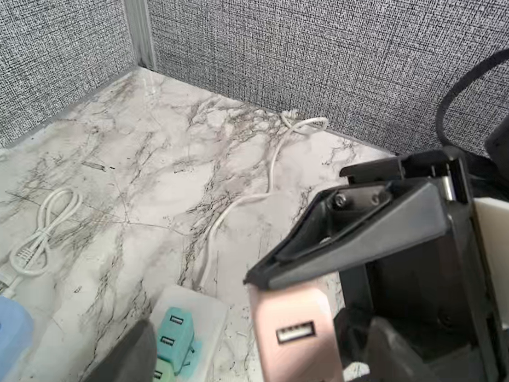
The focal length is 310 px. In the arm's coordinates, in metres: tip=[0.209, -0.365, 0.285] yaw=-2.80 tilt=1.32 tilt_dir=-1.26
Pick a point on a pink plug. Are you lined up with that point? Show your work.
Pink plug: at (297, 355)
Going straight down, the gripper lands at: (256, 332)
Offset right in the image ≈ 0.014 m
Offset up in the image ≈ -0.004 m
Image right, in the arm's axes = (cos(yaw), sin(yaw)) = (cos(-2.80), sin(-2.80)) = (-0.942, -0.335)
Image up, in the arm's axes = (-sin(yaw), cos(yaw)) = (0.335, -0.942)
Move = offset right · image right + offset up · image up = 0.014 · (-0.942, -0.335) + (-0.004) · (0.335, -0.942) = (-0.015, -0.001) m
Target = tip + move = (0.209, -0.365) + (-0.015, -0.001) = (0.194, -0.366) m
Distance to move = √((-0.015)² + (-0.001)²) = 0.015 m
Lined up (within 0.02 m)? 0.015 < 0.02, so yes
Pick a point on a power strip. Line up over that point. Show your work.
Power strip: at (210, 309)
Going straight down, the gripper lands at: (256, 332)
Offset right in the image ≈ -0.028 m
Offset up in the image ≈ 0.113 m
Image right, in the arm's axes = (cos(yaw), sin(yaw)) = (cos(-2.80), sin(-2.80)) = (-0.942, -0.335)
Image up, in the arm's axes = (-sin(yaw), cos(yaw)) = (0.335, -0.942)
Move = offset right · image right + offset up · image up = -0.028 · (-0.942, -0.335) + 0.113 · (0.335, -0.942) = (0.064, -0.097) m
Target = tip + move = (0.209, -0.365) + (0.064, -0.097) = (0.273, -0.462) m
Distance to move = √(0.064² + (-0.097)²) = 0.116 m
Lined up before the move (within 0.02 m)? 0.116 ≥ 0.02, so no
